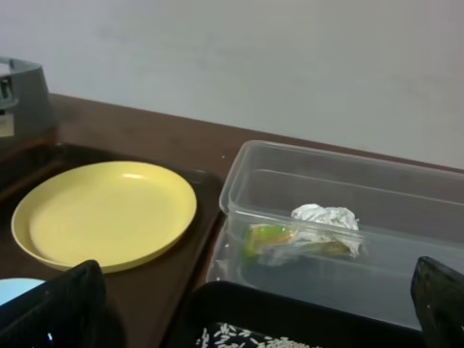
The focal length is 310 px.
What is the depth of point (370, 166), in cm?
33.4
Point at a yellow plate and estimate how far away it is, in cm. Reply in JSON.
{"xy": [106, 214], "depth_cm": 35.9}
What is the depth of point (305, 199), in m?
0.362
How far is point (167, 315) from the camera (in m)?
0.262
